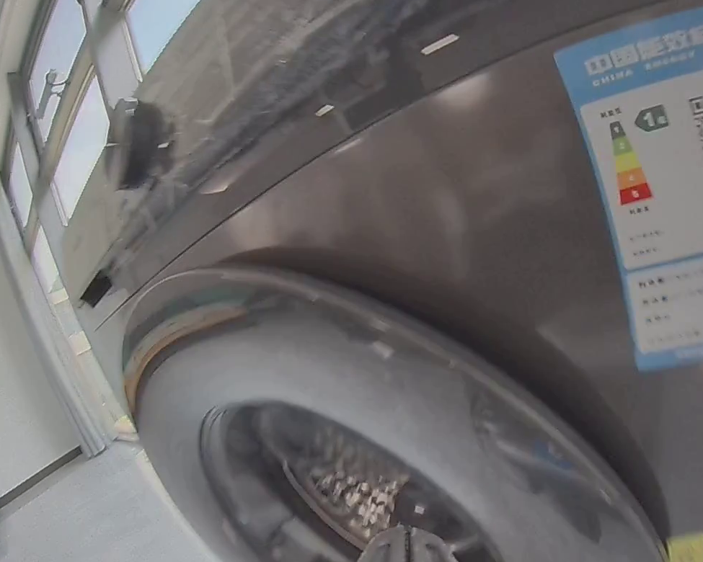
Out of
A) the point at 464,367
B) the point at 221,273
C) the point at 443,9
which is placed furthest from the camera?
the point at 221,273

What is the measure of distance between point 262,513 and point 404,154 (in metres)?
0.39

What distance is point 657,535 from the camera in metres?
0.11

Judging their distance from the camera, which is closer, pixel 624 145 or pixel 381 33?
pixel 624 145

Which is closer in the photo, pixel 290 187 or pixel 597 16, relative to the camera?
pixel 597 16

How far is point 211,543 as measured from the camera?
1.156ft

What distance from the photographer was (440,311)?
0.469ft

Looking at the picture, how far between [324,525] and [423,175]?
416 mm

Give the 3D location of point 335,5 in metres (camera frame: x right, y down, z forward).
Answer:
(-0.008, -0.097, 0.119)

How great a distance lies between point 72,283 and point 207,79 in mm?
335

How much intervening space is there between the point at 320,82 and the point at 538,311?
4.54 inches

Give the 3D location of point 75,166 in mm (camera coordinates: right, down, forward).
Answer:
(-1512, -661, 1816)

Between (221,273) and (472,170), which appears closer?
(472,170)

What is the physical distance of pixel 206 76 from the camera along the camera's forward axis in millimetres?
168

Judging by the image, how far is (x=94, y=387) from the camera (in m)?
2.87

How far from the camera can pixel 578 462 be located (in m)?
0.12

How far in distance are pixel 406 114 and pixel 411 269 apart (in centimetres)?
5.7

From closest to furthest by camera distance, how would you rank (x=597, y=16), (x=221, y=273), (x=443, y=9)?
(x=597, y=16) < (x=443, y=9) < (x=221, y=273)

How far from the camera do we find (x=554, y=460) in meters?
0.13

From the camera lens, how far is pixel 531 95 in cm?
10.1

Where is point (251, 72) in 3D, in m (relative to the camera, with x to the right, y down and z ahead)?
(-0.043, -0.088, 0.148)

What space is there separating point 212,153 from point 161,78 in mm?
73

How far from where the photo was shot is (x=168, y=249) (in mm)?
233
